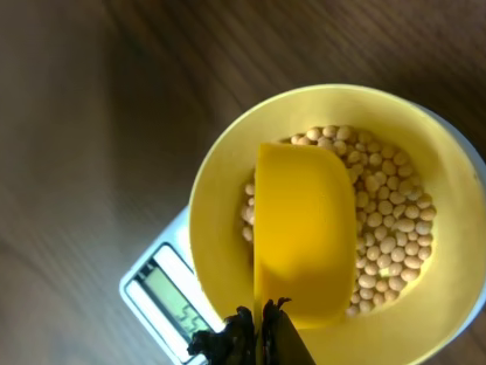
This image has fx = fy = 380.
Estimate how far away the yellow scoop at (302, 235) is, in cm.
12.8
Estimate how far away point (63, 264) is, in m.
0.296
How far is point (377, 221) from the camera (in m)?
0.178
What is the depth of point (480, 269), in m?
0.134
